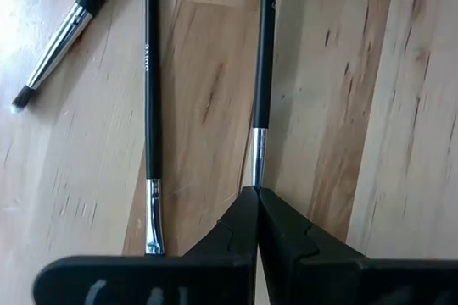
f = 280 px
A robot computes the horizontal offset from the makeup brush at (56, 47) to the thin dark handle at (265, 60) in image pixels, with x increasing rightward. Is that offset negative or positive?
(A) negative
(B) positive
Answer:
B
Suppose the makeup brush at (56, 47) gets carried past the thin dark handle at (265, 60) to its far side. Would it go right or left across the image?
(A) right
(B) left
Answer:
A
